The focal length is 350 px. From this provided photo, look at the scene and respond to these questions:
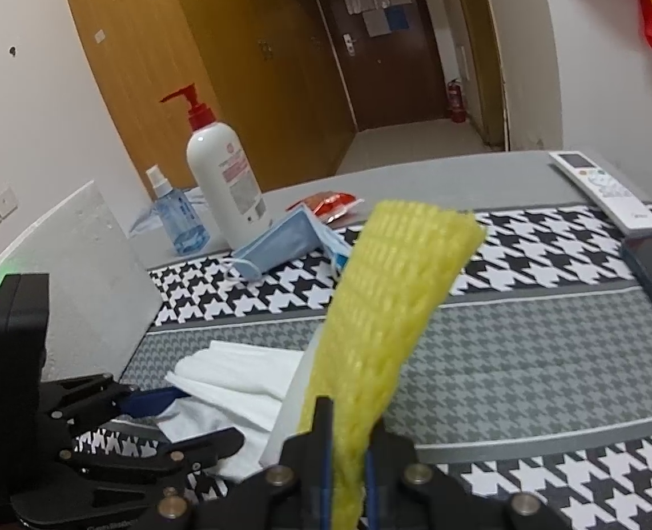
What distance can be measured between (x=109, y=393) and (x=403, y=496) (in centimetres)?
20.4

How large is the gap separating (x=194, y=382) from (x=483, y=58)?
275.0cm

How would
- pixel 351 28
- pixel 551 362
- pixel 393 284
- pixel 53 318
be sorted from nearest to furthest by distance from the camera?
pixel 393 284 → pixel 551 362 → pixel 53 318 → pixel 351 28

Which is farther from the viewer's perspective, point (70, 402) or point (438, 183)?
point (438, 183)

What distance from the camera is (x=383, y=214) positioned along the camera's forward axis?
0.123m

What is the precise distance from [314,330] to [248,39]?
187.4 centimetres

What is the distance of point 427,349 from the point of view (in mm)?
208

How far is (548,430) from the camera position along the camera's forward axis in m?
0.137

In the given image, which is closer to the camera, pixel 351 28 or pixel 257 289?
pixel 257 289

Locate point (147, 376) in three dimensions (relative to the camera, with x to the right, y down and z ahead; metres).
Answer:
(-0.162, 0.094, 0.272)

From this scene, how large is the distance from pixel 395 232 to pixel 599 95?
132.3 cm

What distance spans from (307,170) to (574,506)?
2216mm

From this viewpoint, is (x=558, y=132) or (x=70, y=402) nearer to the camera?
(x=70, y=402)

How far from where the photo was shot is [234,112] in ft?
4.670

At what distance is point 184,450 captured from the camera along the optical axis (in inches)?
6.22

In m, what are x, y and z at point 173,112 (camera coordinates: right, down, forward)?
(-0.673, -0.697, 1.348)

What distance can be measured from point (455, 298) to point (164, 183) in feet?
1.210

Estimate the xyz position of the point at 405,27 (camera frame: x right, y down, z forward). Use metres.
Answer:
(0.747, -2.477, 2.913)

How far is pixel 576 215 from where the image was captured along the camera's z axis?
0.273m

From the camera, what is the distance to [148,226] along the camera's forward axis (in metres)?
1.465

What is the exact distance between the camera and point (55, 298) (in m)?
0.228

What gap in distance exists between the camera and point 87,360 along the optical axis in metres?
0.248

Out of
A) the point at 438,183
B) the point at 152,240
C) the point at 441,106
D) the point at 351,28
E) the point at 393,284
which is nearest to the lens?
the point at 393,284
